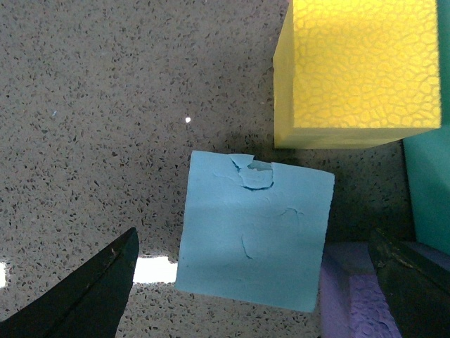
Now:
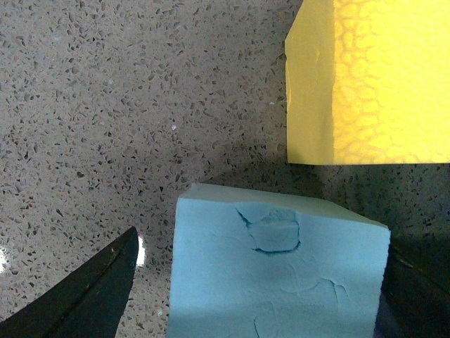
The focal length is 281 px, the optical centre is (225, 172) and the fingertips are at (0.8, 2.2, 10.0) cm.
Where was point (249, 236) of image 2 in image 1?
[239, 177]
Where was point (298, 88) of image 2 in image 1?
[279, 88]
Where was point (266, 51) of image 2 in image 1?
[258, 65]
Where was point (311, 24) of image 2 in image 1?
[284, 42]
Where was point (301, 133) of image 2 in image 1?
[280, 118]
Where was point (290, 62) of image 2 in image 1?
[276, 71]
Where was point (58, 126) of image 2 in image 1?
[100, 117]
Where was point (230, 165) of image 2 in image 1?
[230, 149]
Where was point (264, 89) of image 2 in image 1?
[257, 93]
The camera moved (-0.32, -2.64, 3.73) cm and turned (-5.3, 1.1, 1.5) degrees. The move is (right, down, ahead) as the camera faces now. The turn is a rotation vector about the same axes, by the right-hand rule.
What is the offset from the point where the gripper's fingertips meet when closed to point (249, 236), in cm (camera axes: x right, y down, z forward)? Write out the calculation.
Same point in image 1: (239, 177)
Lens distortion: small
Corrected for the turn = (239, 177) rotated by (5.3, -1.1, -1.5) degrees = (233, 151)
Disparity in y = 151 - 236 = -85 px
Pixels from centre = 151 - 172 = -21 px
Depth = (focal length * move down - pixels from centre * move ahead) / disparity = (281 * (-2.64) - (-21) * 3.73) / (-85) = (-741.84 - (-78.33)) / (-85) = -663.51 / (-85) = 7.8 cm
Right of the camera = (x - centre x) * depth / focal length = (249 - 225) * 7.8 / 281 = 0.7 cm
Down from the camera = (y - centre y) * depth / focal length = (236 - 172) * 7.8 / 281 = 1.8 cm
Offset = (right, down, depth) - fingertips = (0.7, 1.8, 7.8) - (0.8, 2.2, 10.0) = (-0.1, -0.4, -2.2) cm
Would closing now pinch that exact spot? maybe
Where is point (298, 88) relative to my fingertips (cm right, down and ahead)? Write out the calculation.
Same point in image 1: (279, 88)
Lens distortion: small
Corrected for the turn = (279, 88) rotated by (5.3, -1.1, -1.5) degrees = (272, 58)
Disparity in y = 58 - 88 = -30 px
Pixels from centre = 58 - 172 = -114 px
Depth = (focal length * move down - pixels from centre * move ahead) / disparity = (281 * (-2.64) - (-114) * 3.73) / (-30) = (-741.84 - (-425.22)) / (-30) = -316.62 / (-30) = 10.6 cm
Right of the camera = (x - centre x) * depth / focal length = (298 - 225) * 10.6 / 281 = 2.8 cm
Down from the camera = (y - centre y) * depth / focal length = (88 - 172) * 10.6 / 281 = -3.2 cm
Offset = (right, down, depth) - fingertips = (2.8, -3.2, 10.6) - (0.8, 2.2, 10.0) = (2.0, -5.4, 0.6) cm
Would closing now pinch that exact spot? no
